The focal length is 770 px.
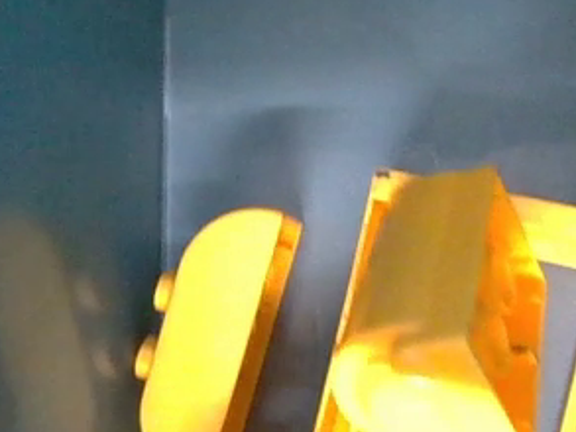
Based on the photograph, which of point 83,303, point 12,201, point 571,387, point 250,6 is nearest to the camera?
point 12,201

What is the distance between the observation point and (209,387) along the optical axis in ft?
0.535

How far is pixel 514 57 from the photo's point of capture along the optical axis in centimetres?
19.2

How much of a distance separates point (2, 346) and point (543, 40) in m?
0.143

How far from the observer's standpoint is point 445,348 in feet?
0.376

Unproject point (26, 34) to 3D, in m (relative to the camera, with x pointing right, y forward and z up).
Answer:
(-0.044, 0.130, 0.030)

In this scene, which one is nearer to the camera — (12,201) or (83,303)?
(12,201)

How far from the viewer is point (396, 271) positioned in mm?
134

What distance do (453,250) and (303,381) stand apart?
0.076m

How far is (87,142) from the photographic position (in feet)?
0.504

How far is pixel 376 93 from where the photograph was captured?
196 mm

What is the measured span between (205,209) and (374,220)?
0.052 meters

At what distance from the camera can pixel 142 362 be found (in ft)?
0.558

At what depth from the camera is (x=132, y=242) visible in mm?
177

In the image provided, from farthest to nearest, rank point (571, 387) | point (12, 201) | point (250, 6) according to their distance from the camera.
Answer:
point (250, 6) → point (571, 387) → point (12, 201)

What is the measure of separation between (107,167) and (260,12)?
64mm

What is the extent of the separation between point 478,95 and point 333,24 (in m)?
0.040

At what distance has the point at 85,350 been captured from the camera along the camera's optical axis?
5.95 inches

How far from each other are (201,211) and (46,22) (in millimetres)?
75

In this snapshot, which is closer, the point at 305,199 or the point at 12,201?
the point at 12,201

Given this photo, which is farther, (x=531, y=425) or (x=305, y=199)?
(x=305, y=199)

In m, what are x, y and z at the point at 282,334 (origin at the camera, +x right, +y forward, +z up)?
(-0.002, 0.195, -0.031)

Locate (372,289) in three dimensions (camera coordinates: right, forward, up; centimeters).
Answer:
(1.5, 13.5, -1.3)
